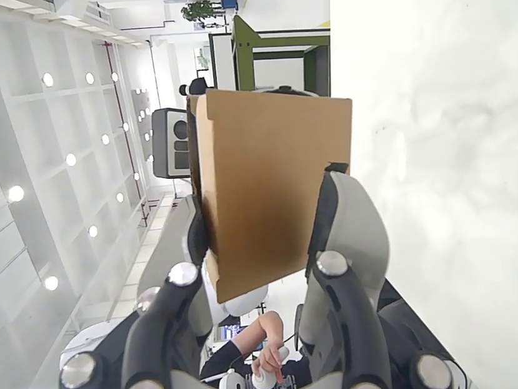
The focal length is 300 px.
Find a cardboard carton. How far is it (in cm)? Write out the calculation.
Location: (262, 151)
Edge pixels: (263, 284), (270, 94)
Span in the image = √((270 - 263)² + (284 - 94)²) = 190 px
Actual span ≈ 8.3 cm
Depth = focal length · actual span / span in the image = 300 · 8.3 / 190 = 13.1 cm
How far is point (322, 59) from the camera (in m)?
1.07
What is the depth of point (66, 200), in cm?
476.4
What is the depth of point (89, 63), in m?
5.55
